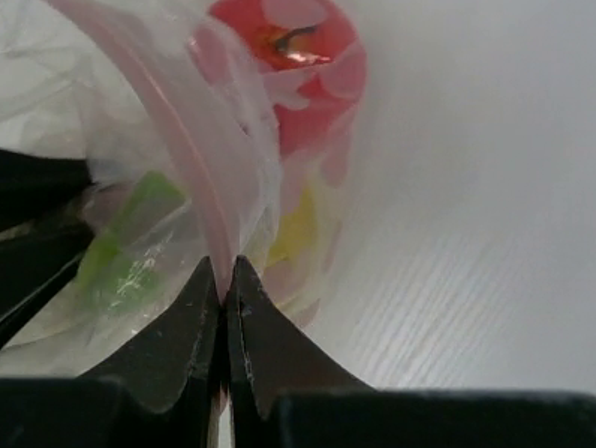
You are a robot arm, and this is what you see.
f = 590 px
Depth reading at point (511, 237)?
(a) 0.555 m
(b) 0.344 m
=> (b)
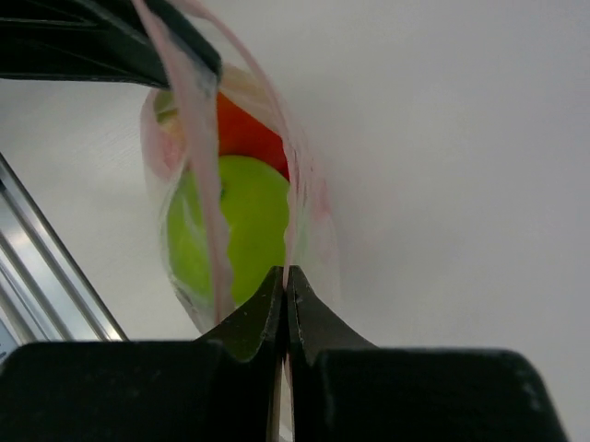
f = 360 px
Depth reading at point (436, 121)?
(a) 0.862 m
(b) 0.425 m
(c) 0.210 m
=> (b)
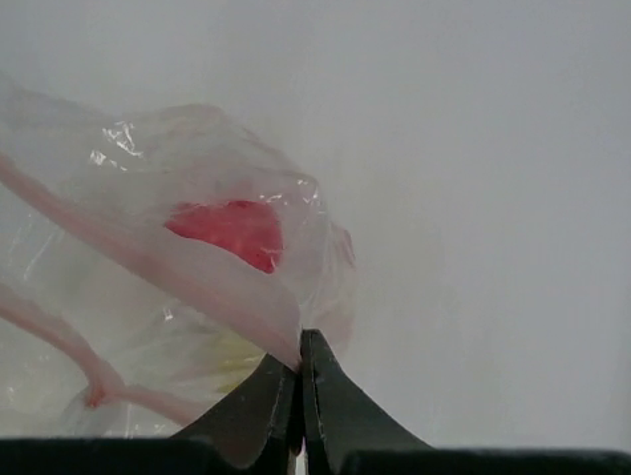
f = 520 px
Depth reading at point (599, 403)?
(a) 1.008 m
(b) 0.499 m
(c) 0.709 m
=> (b)
